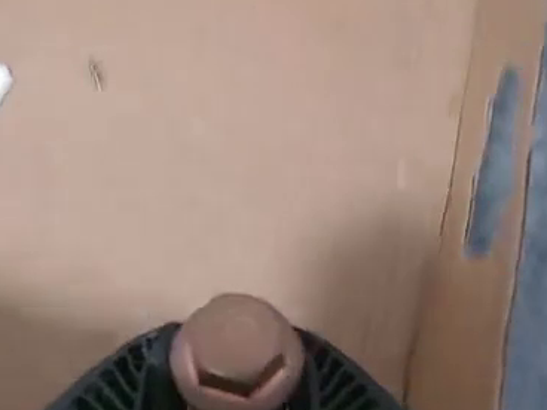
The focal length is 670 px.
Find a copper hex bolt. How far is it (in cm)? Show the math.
Location: (237, 355)
Opposite edges: (171, 369), (286, 403)
Apparent size = √((286 − 171)² + (403 − 369)²) = 120 px
True size ≈ 1.9 cm
Distance from the camera = focal length × true size / apparent size = 670 × 1.9 / 120 = 10.6 cm
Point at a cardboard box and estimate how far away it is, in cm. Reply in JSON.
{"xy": [303, 42], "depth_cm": 20.5}
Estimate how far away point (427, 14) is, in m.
0.205
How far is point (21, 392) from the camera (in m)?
0.185
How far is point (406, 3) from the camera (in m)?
0.206
